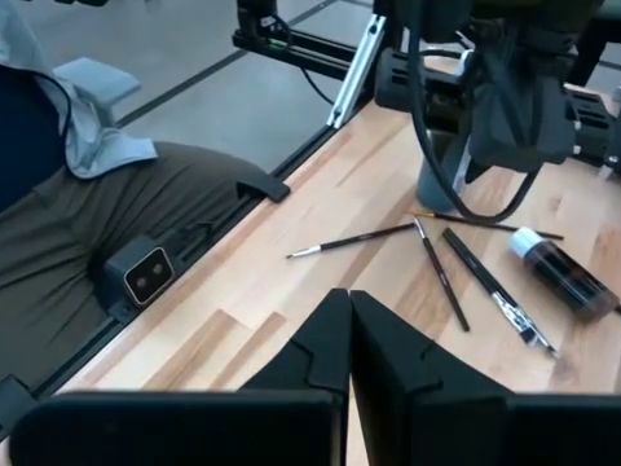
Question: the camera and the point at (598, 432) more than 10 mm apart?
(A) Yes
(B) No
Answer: A

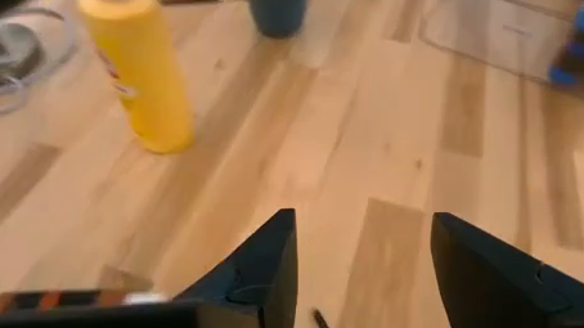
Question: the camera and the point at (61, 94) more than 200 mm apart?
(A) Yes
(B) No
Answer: A

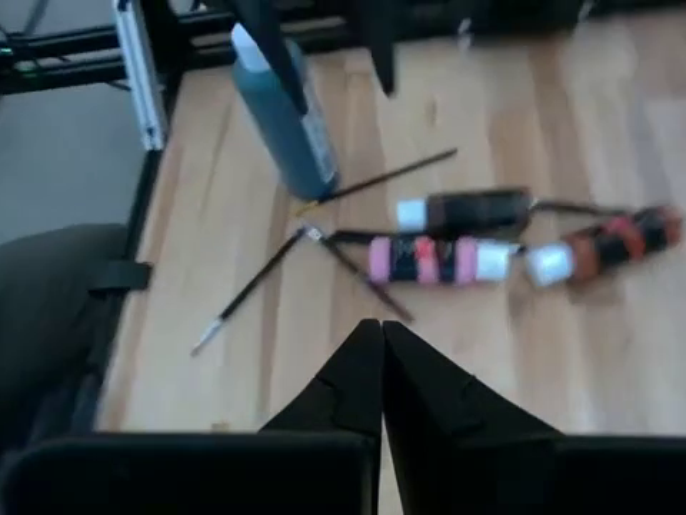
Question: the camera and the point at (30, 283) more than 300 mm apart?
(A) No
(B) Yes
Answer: B

